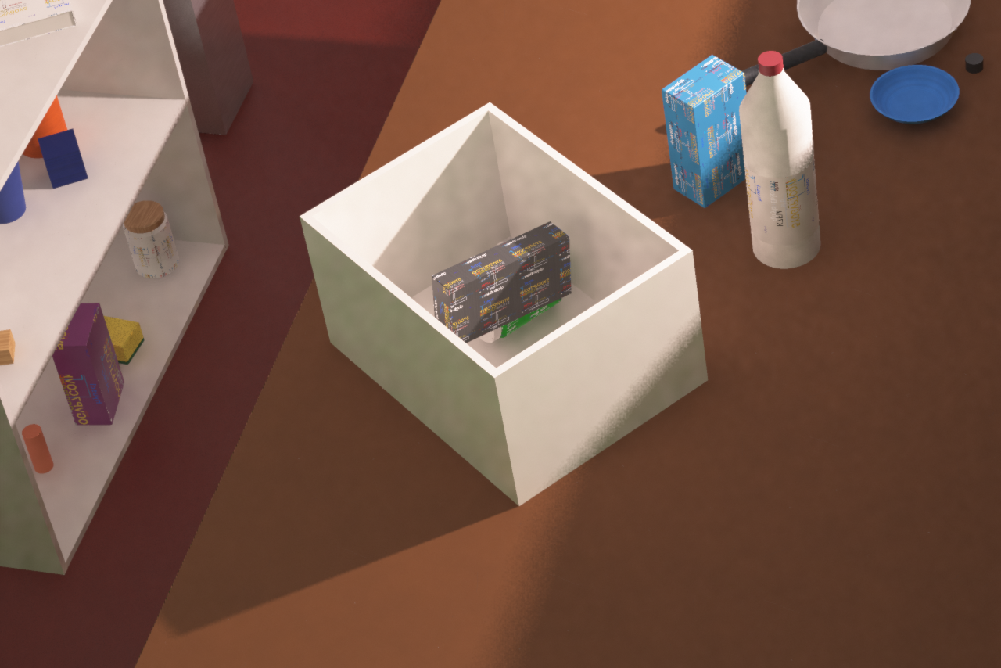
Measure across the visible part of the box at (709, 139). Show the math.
Actual span ≈ 18.7 cm
Edge pixels: (700, 62), (717, 198)
Apparent span = sqrt((717 - 700)^2 + (198 - 62)^2) = 137 px
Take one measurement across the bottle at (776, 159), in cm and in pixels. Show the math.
Actual span ≈ 8.6 cm
Edge pixels: (745, 162), (813, 156)
Apparent span = sqrt((813 - 745)^2 + (162 - 156)^2) = 68 px
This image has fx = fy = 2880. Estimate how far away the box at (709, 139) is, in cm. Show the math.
Distance from the camera = focal length * actual span / apparent span = 2880 * 18.7 / 137 = 393.1 cm
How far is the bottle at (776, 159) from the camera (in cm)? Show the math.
Distance from the camera = focal length * actual span / apparent span = 2880 * 8.6 / 68 = 364.2 cm
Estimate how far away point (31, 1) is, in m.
4.286
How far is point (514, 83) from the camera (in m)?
4.048
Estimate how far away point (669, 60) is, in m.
4.038
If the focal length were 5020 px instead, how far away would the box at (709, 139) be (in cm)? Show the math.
Distance from the camera = focal length * actual span / apparent span = 5020 * 18.7 / 137 = 685.2 cm
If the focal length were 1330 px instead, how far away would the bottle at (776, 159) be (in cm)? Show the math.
Distance from the camera = focal length * actual span / apparent span = 1330 * 8.6 / 68 = 168.2 cm
